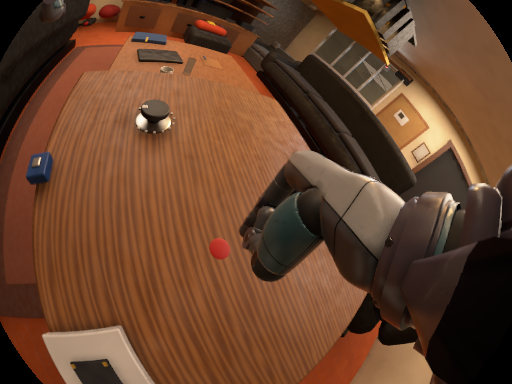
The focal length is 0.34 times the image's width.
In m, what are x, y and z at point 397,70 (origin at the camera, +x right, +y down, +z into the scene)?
(3.423, -2.939, 2.421)

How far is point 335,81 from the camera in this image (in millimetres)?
2699

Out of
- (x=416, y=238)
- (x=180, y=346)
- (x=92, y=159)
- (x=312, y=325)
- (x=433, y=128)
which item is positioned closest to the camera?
(x=416, y=238)

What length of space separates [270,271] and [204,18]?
4.677 meters

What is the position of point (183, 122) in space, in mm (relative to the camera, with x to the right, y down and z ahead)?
(-185, -178, 392)

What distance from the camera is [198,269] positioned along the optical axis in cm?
25.5

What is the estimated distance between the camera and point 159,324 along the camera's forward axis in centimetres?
17.4

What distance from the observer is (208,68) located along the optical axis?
1.378 meters

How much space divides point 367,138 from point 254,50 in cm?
351.0

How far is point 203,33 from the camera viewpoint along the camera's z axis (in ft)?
7.493

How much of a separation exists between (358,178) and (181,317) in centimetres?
28.6

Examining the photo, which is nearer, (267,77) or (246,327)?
(246,327)

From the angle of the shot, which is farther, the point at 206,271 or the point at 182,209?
the point at 182,209

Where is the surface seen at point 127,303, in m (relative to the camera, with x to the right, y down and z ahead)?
(-0.186, 0.162, 0.164)

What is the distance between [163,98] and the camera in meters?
0.392

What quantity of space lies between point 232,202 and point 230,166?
96 mm

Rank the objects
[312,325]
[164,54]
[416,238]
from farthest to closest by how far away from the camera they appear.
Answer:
[164,54]
[312,325]
[416,238]

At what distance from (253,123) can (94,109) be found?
0.493 meters

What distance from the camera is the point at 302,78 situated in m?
2.964

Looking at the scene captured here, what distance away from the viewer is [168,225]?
263mm

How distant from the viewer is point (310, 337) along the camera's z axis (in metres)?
0.283

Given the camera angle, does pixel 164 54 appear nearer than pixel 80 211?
No

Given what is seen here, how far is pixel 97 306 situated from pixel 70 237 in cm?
11.3
